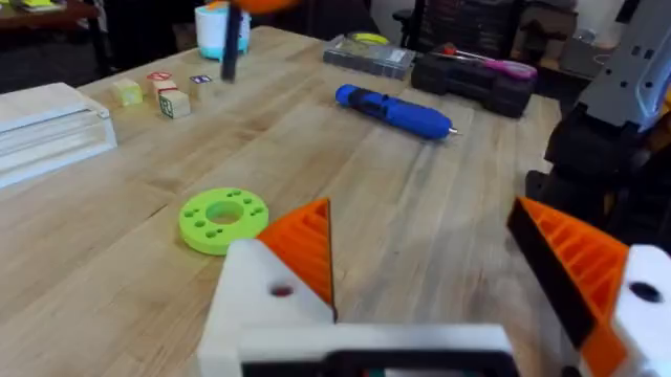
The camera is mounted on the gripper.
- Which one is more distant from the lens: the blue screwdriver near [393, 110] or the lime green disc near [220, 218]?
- The blue screwdriver
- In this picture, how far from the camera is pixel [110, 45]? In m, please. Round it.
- Approx. 2.45 meters
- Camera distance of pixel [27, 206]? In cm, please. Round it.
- Approx. 39 centimeters
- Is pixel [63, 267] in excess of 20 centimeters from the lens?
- Yes
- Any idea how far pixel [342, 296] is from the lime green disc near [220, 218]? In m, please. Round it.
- Approx. 0.16 meters
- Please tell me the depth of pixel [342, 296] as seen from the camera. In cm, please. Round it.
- Approx. 35 centimeters
